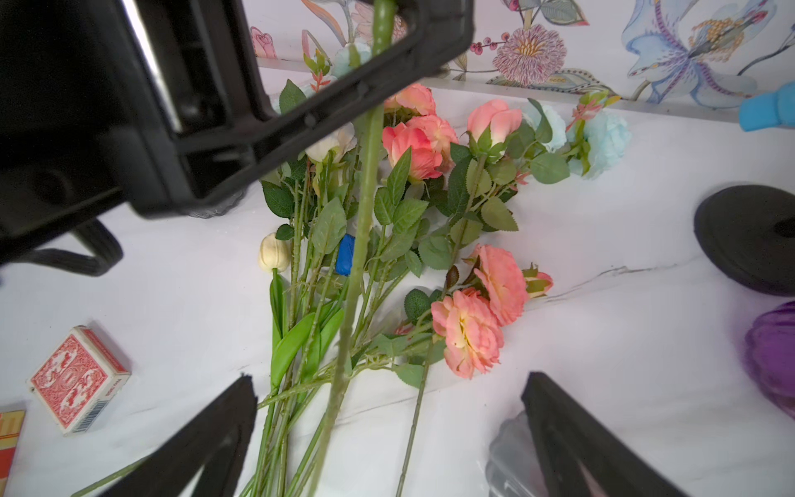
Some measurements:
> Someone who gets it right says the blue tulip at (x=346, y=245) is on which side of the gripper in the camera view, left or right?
left
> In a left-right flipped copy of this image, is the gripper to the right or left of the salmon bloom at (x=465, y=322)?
right
